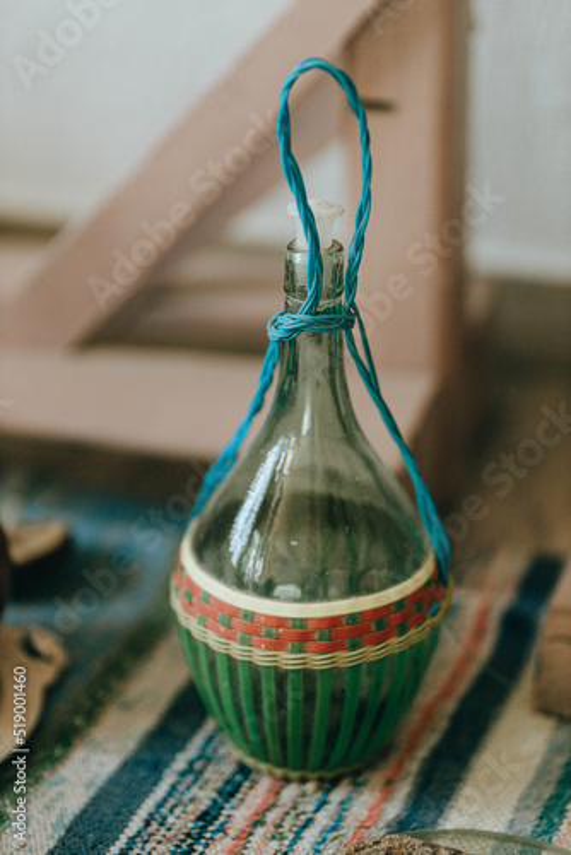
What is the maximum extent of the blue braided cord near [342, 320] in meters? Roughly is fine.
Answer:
~0.27 m
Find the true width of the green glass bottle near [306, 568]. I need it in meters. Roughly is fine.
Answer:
~0.13 m
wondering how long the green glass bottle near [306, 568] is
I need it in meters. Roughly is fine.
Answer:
~0.29 m
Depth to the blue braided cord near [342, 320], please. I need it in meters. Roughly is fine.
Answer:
~0.78 m
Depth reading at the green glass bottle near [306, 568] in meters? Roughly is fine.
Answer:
~0.80 m
